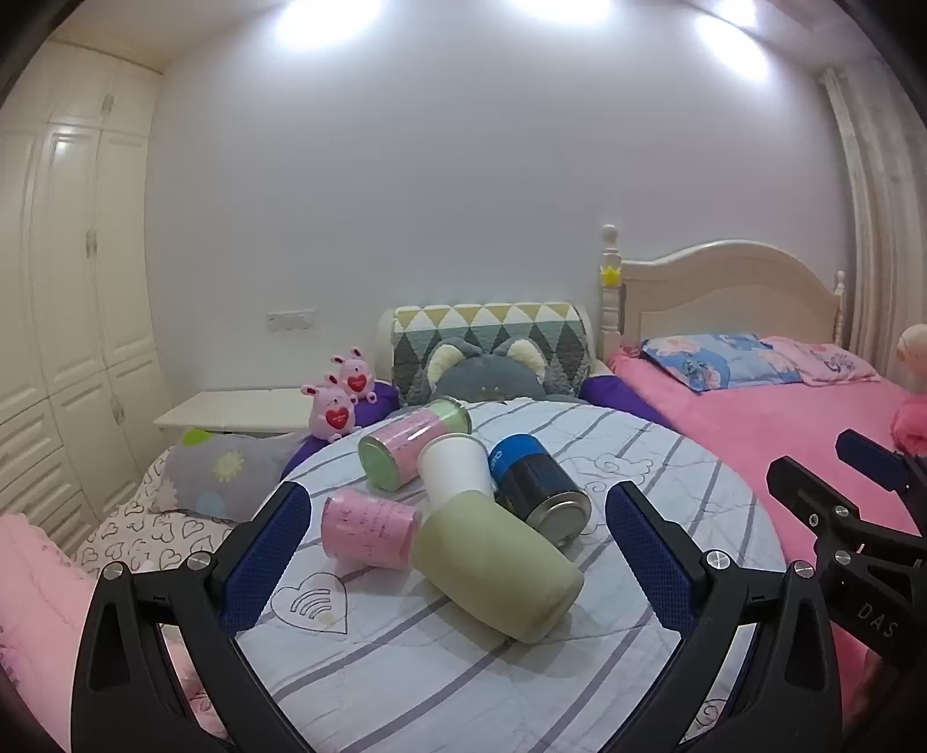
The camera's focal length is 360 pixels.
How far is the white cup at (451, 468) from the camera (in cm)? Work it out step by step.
Real size ≈ 6.5 cm
Endpoints: (419, 476), (487, 461)
Apparent size = √((487 − 419)² + (476 − 461)²) = 70 px
Depth = focal length × real size / apparent size = 360 × 6.5 / 70 = 33.4 cm
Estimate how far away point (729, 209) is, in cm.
110.3
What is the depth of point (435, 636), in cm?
19.8
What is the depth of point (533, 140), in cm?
108.3
